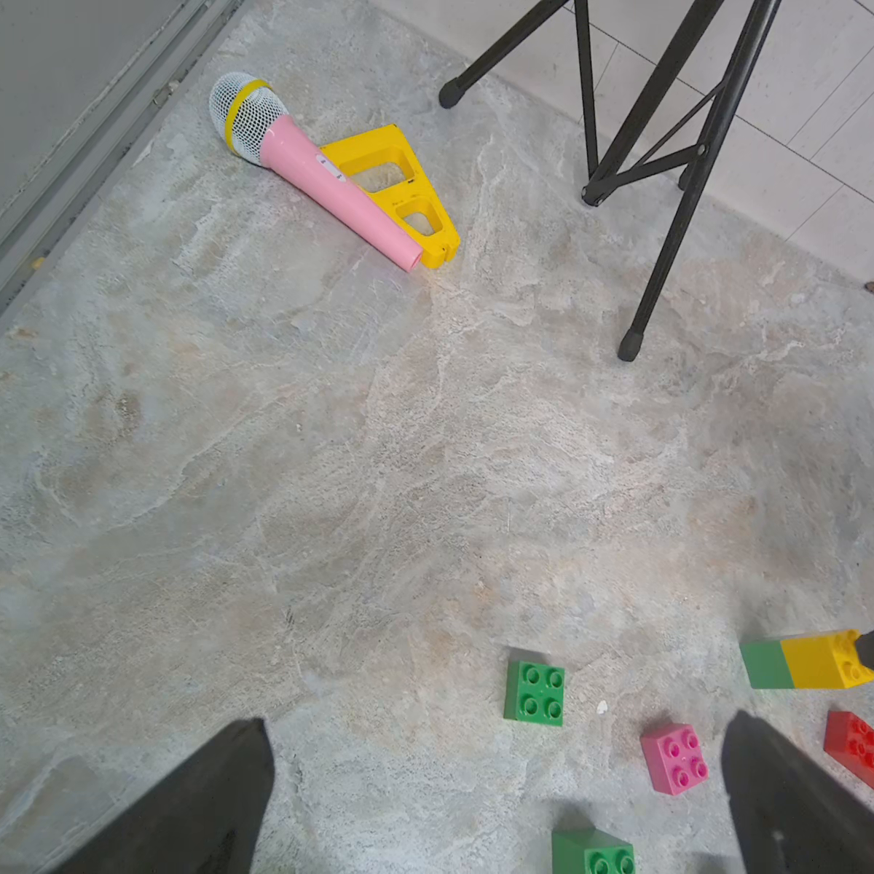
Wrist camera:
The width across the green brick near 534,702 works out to 36 mm.
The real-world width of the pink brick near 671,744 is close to 39 mm.
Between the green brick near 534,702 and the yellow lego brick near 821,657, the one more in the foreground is the green brick.
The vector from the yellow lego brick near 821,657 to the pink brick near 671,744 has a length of 127 mm.
